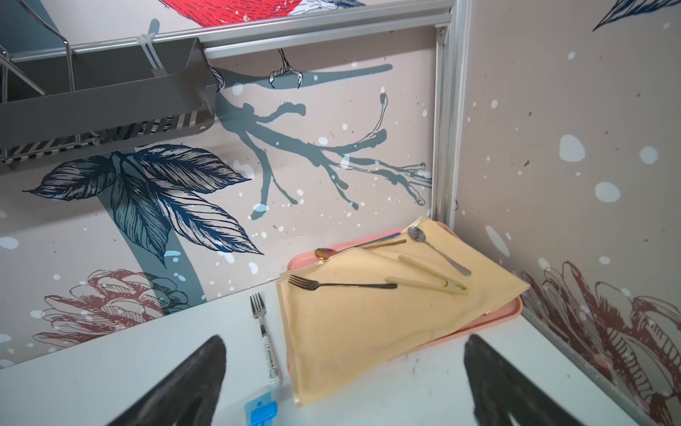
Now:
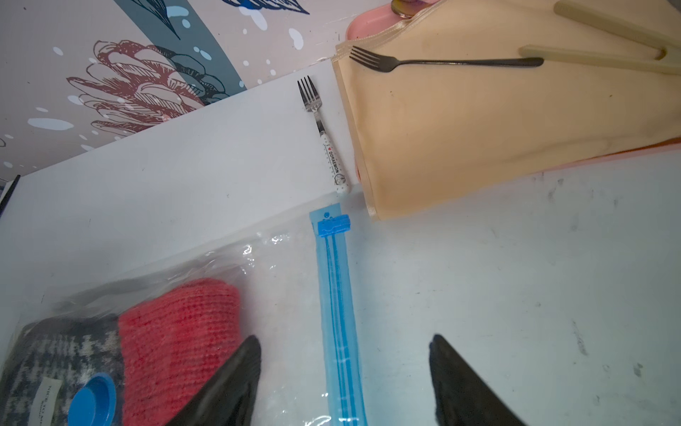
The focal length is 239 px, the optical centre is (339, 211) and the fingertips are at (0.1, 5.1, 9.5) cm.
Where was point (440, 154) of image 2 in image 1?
[344, 346]
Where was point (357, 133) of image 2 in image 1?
[290, 334]
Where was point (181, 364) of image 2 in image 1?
out of view
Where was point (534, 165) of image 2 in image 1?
[396, 350]
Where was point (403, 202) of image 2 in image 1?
[319, 386]
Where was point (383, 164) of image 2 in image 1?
[307, 357]
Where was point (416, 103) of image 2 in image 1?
[330, 311]
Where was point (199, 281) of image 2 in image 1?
out of view
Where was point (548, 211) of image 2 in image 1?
[413, 383]
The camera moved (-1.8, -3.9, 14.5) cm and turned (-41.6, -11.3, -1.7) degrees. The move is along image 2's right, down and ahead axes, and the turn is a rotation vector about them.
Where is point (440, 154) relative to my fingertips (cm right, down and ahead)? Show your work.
Match in image 1: (344, 346)
Lens distortion: small
Corrected for the turn = (344, 346) rotated by (41.6, 11.3, 1.7) degrees = (390, 161)
Disparity in x = 390 - 440 = -50 px
Pixels from centre = 390 - 339 = 51 px
Depth = (focal length × move right - pixels from centre × move ahead) / disparity = (239 × (-1.8) - 51 × 14.5) / (-50) = (-430.2 - 739.5) / (-50) = -1169.7 / (-50) = 23.4 cm
Right of the camera ≈ 9.9 cm
Down from the camera ≈ -5.2 cm
From the fingertips = (right, down, depth) - fingertips = (9.9, -5.2, 23.4) - (0.1, 5.1, 9.5) = (9.8, -10.3, 13.9) cm
If I closed now, would that point be between the fingertips? no
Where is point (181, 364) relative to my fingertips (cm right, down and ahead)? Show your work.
Match in image 1: out of view, so can't triangulate
Depth by eye ≈ 20.7 cm
Right of the camera ≈ -13.7 cm
Down from the camera ≈ 12.4 cm
From the fingertips = (right, down, depth) - fingertips = (-13.7, 12.4, 20.7) - (0.1, 5.1, 9.5) = (-13.8, 7.3, 11.2) cm
If I closed now, would that point be between the fingertips? no
